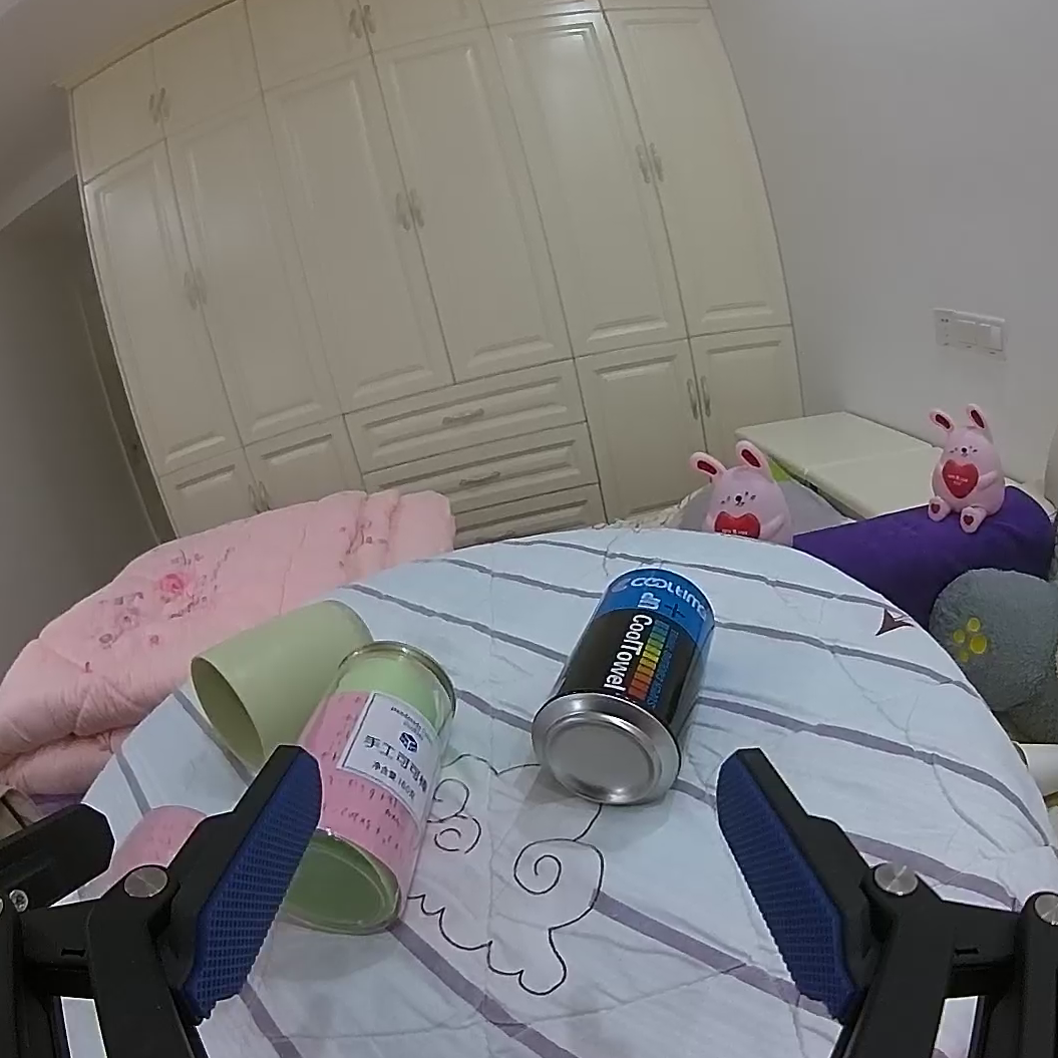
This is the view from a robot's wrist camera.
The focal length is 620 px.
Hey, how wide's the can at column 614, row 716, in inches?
2.2in
